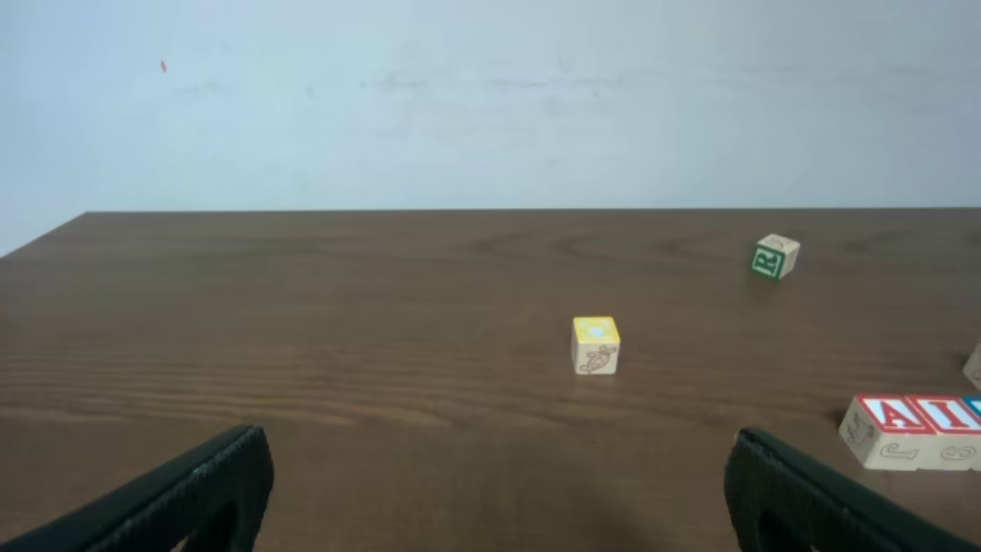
fingertips to the block at (593, 328), forward component along the tool axis only?
Answer: about 23.2 cm
I need to center on the block at (593, 328). Shift left or right?
Answer: right
